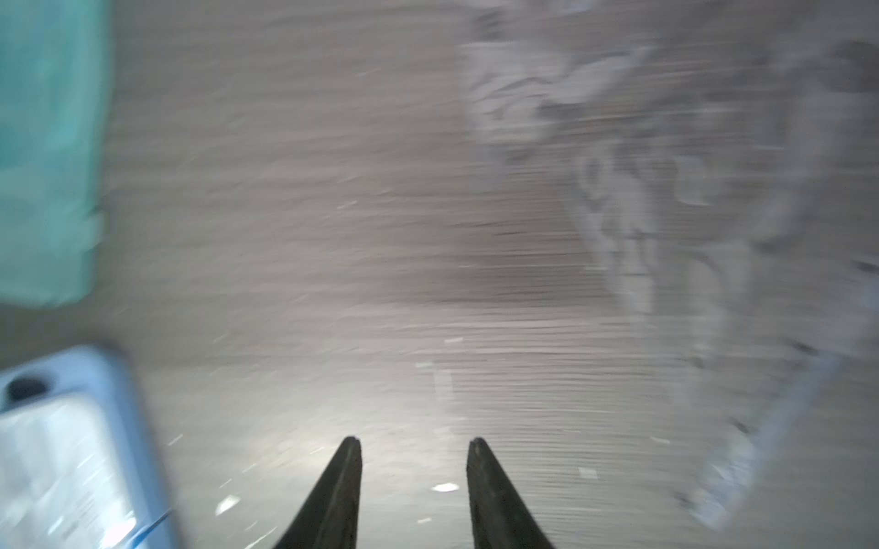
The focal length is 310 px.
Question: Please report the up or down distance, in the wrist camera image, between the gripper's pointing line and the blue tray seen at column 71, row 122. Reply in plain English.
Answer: I'd say 8.3 cm up.

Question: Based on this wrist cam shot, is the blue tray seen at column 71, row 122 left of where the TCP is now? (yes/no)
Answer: Yes.

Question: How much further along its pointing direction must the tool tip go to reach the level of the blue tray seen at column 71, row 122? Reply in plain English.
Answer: 14.7 cm more.

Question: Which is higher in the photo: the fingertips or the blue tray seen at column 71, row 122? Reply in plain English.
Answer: In the photo, the blue tray seen at column 71, row 122 appears higher than the fingertips.

